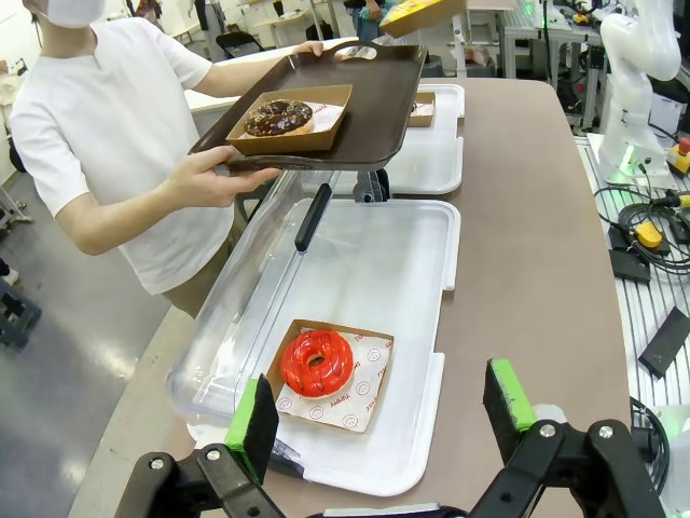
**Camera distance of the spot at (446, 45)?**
263.3 cm.

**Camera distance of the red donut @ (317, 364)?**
47.4 cm.

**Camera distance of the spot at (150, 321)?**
186.9 cm.

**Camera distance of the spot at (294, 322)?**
52.1 cm.

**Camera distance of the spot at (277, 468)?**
40.0 cm.

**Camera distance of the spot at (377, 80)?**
61.0 cm.

